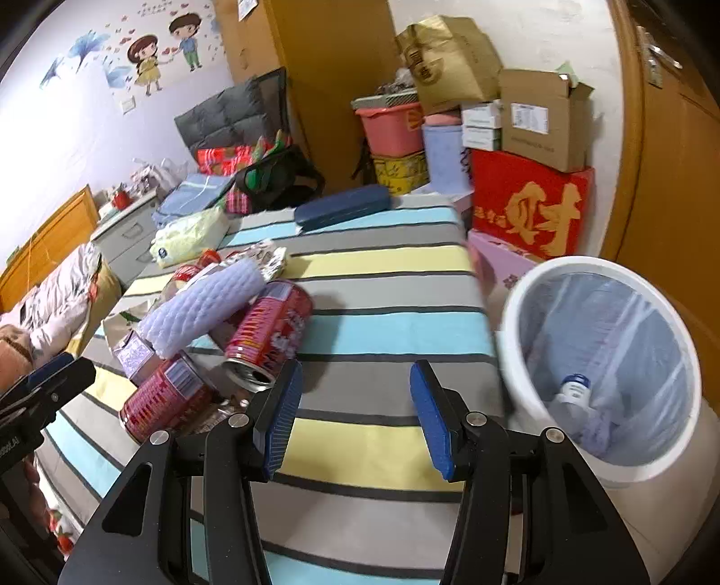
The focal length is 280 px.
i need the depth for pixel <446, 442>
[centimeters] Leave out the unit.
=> 6.9
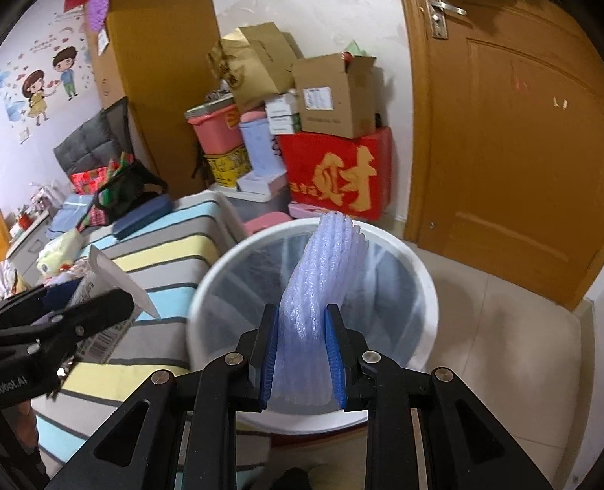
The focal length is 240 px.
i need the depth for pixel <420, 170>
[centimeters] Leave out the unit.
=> 72.4
